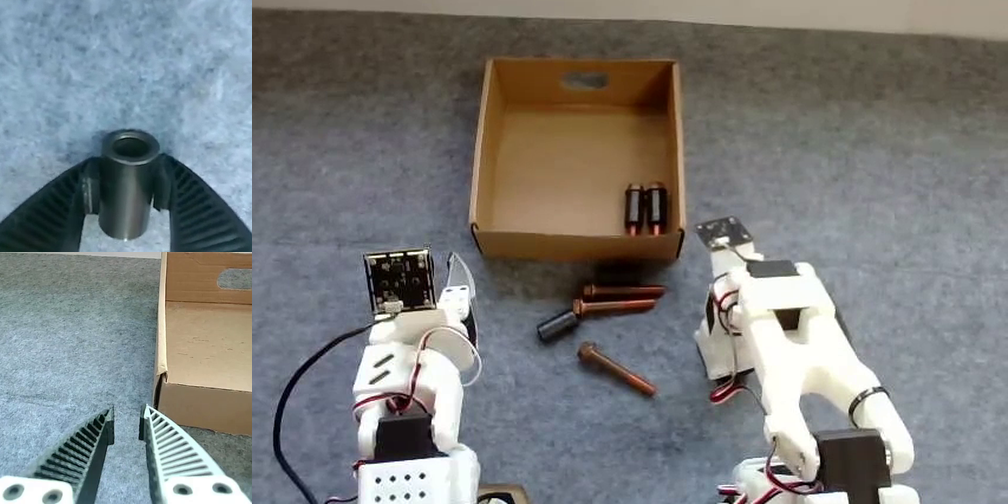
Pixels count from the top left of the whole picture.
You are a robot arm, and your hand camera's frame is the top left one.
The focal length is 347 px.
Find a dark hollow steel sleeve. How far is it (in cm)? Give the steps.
Pixel: (125, 208)
Endpoints: (121, 239), (132, 129)
Apparent size = √((132 − 121)² + (239 − 129)²) = 111 px
True size ≈ 3.8 cm
Distance = focal length × true size ÷ apparent size = 347 × 3.8 ÷ 111 = 11.9 cm
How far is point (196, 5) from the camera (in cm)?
9.5
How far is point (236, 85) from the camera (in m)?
0.11
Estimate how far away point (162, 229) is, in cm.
14.1
